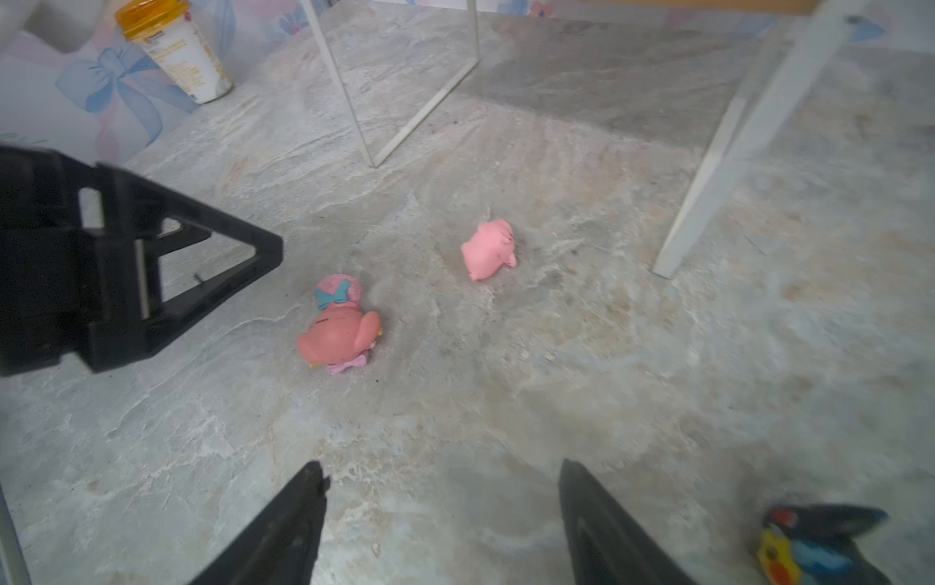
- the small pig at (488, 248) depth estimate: 23.9 cm.
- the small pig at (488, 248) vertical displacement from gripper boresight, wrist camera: Up by 0.8 cm.
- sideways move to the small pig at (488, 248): Right by 2.8 cm.
